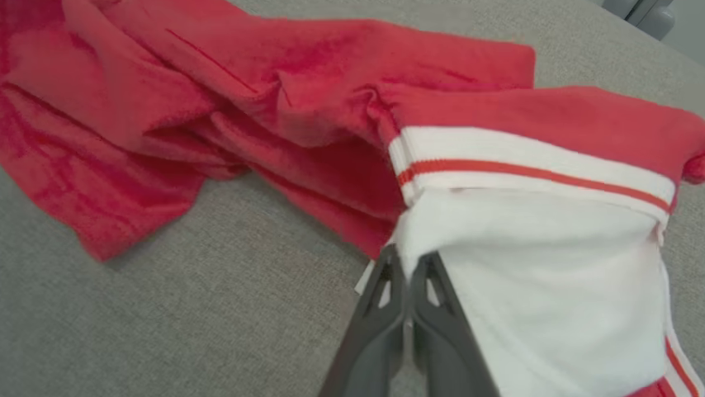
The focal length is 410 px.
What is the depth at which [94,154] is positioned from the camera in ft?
0.595

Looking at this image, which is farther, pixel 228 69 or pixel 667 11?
pixel 667 11

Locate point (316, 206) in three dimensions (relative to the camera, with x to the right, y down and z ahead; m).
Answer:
(-0.015, 0.004, 0.180)

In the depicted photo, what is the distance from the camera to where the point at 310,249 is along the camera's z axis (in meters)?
0.191

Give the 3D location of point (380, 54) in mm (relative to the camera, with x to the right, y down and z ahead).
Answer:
(9, -46, 132)

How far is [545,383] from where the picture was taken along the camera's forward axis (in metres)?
0.117

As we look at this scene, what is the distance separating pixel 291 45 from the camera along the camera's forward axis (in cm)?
15.0

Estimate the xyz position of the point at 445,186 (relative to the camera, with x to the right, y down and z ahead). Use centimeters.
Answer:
(2.5, -0.3, 10.6)

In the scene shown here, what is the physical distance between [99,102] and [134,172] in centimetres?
3.1

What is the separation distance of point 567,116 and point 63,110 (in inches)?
7.77

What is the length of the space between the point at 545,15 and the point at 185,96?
273 millimetres

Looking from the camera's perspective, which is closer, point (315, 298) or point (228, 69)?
point (228, 69)

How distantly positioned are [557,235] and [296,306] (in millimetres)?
114

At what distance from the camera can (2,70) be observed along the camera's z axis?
0.623ft

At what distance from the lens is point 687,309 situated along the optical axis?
0.625 ft

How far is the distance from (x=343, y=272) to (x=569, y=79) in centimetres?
20.3

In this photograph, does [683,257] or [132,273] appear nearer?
[132,273]

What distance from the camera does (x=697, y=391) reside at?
15.1 cm

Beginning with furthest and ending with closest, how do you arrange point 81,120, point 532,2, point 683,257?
point 532,2 > point 683,257 > point 81,120

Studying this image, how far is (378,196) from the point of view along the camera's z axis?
0.165 meters

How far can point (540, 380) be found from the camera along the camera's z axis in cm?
11.7

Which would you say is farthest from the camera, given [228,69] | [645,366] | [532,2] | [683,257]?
[532,2]

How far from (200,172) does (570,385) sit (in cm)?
17.5
